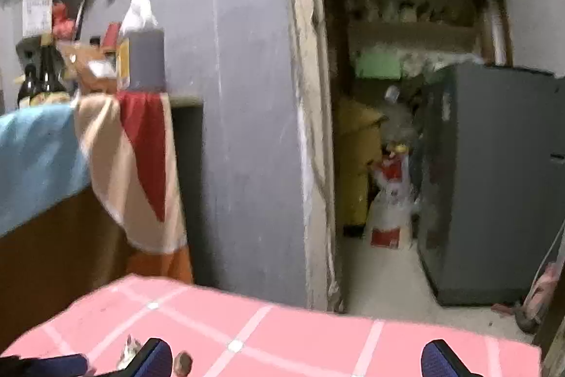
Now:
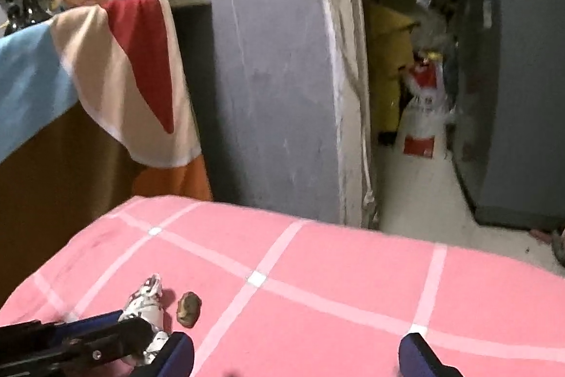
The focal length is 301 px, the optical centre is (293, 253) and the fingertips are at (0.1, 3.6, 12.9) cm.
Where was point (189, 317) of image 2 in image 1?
[183, 370]
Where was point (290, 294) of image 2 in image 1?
[263, 357]
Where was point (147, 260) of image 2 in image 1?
[148, 327]
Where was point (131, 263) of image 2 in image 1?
[134, 328]
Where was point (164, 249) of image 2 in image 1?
[161, 319]
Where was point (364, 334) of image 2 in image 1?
out of view
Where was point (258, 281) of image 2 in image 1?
[236, 347]
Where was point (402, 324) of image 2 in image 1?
out of view
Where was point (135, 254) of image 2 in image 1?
[137, 322]
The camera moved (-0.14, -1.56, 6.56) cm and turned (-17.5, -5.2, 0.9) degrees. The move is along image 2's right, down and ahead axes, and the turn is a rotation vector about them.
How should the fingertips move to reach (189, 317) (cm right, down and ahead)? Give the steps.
Same point in image 1: (183, 370)
Lens distortion: too large to triangulate
Estimated depth ≈ 17.4 cm
Right of the camera ≈ -6.4 cm
Down from the camera ≈ 3.9 cm
From the fingertips = (right, down, depth) − fingertips = (-6.4, 3.9, 17.4) − (0.1, 3.6, 12.9) = (-6.5, 0.3, 4.5) cm
Between the fingers? no
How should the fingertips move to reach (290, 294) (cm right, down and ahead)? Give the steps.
Same point in image 1: (263, 357)
Lens distortion: too large to triangulate
Estimated depth ≈ 18.5 cm
Right of the camera = (x − centre x) × depth ÷ focal length = (290 − 293) × 18.5 ÷ 301 = -0.2 cm
Down from the camera = (y − centre y) × depth ÷ focal length = (294 − 253) × 18.5 ÷ 301 = 2.5 cm
From the fingertips = (right, down, depth) − fingertips = (-0.2, 2.5, 18.5) − (0.1, 3.6, 12.9) = (-0.3, -1.1, 5.6) cm
Between the fingers? no
